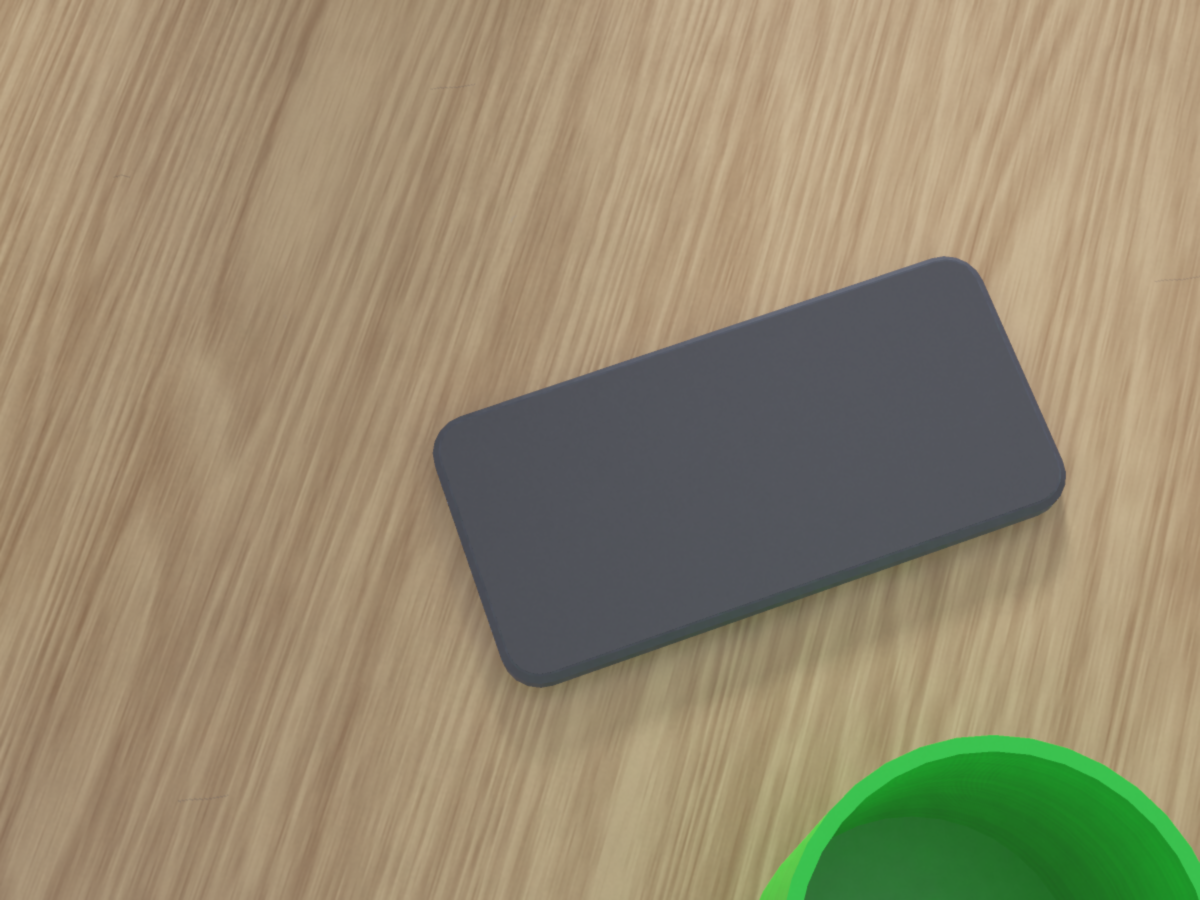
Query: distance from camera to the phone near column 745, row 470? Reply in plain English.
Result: Maybe 18.7in.
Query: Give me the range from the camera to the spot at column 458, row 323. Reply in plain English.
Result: 19.5in, roughly.
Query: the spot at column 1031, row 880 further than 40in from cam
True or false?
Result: false
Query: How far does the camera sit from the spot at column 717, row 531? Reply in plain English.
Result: I'd estimate 18.5in.
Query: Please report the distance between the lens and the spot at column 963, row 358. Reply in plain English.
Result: About 19.0in.
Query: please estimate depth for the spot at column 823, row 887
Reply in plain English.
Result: Around 17.7in.
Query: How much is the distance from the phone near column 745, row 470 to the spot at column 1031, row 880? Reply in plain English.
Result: Looks like 4.5in.
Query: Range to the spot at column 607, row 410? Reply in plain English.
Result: Its depth is about 18.8in.
